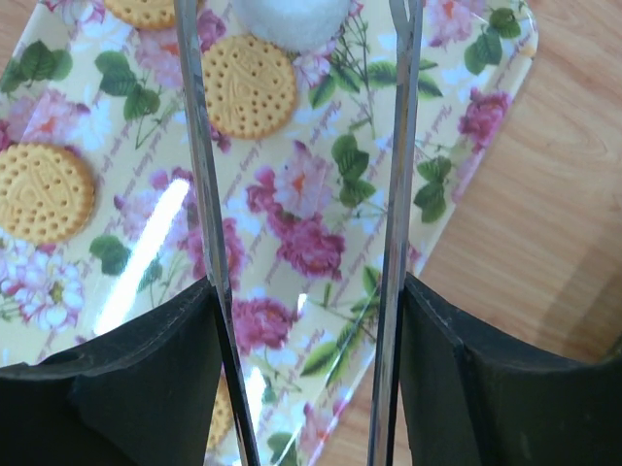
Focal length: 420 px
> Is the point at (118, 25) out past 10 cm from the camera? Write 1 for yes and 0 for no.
1
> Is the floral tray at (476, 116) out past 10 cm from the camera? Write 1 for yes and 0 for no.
1
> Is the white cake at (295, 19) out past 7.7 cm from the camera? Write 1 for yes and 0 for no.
1
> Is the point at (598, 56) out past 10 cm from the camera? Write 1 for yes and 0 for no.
1
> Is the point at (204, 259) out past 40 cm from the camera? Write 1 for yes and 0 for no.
0
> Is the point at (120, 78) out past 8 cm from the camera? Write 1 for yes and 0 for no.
1
